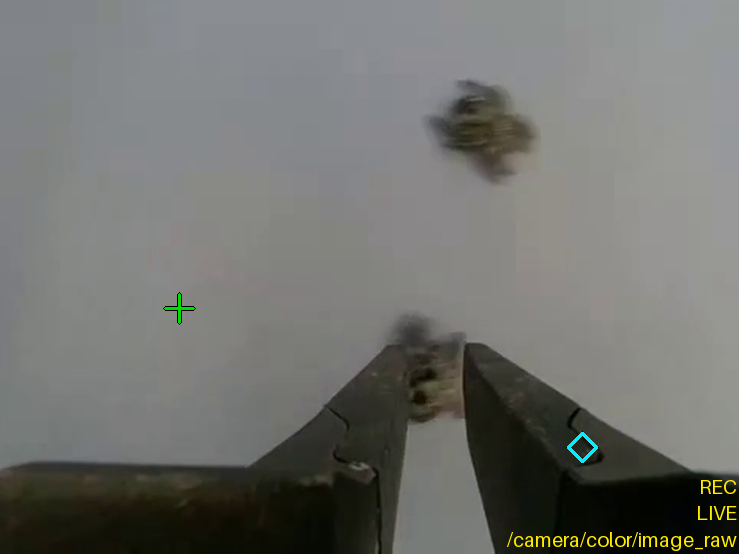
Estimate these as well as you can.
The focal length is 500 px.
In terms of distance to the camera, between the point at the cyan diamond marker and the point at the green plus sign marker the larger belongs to the point at the green plus sign marker.
